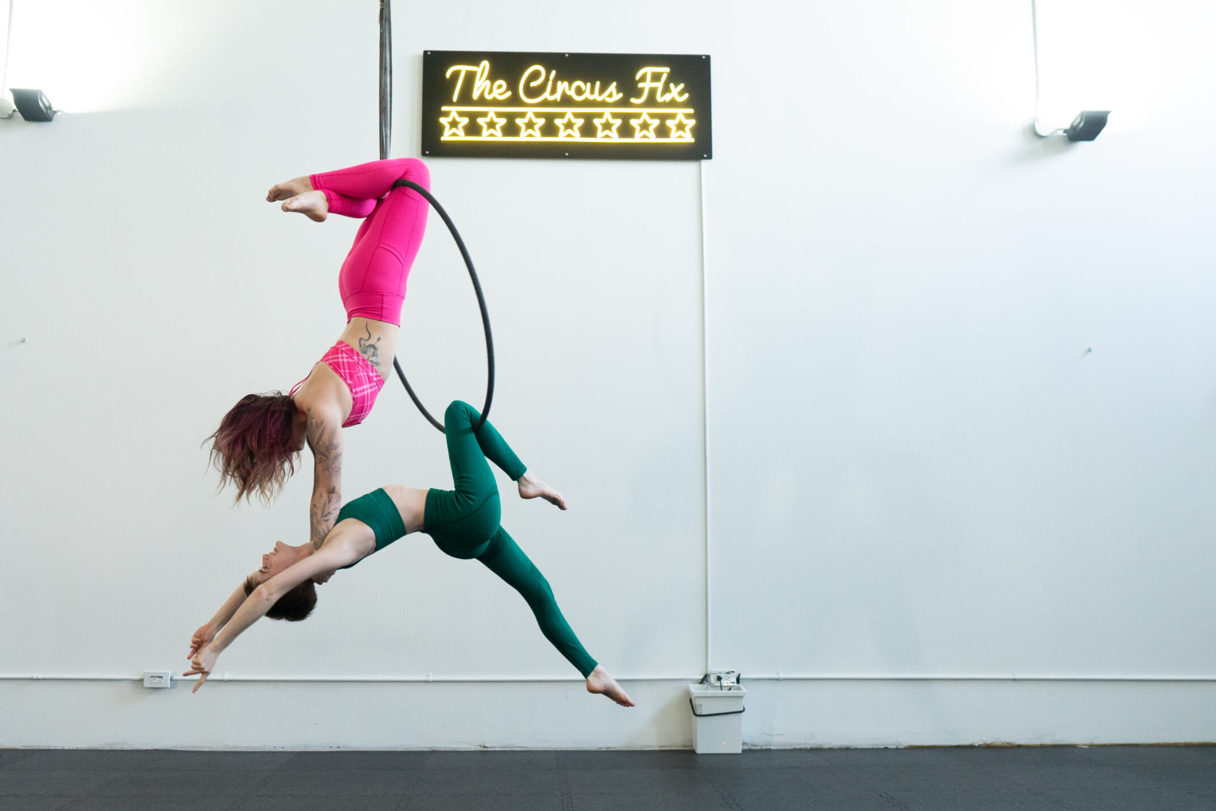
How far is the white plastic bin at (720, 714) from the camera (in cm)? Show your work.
Edge pixels: (716, 686), (716, 753)
Actual size ≈ 35.3 cm
Size in pixels = 753 - 686 = 67 px
Focal length ≈ 830 px
Depth = focal length * actual size / size in pixels = 830 * 35.3 / 67 = 437.3 cm
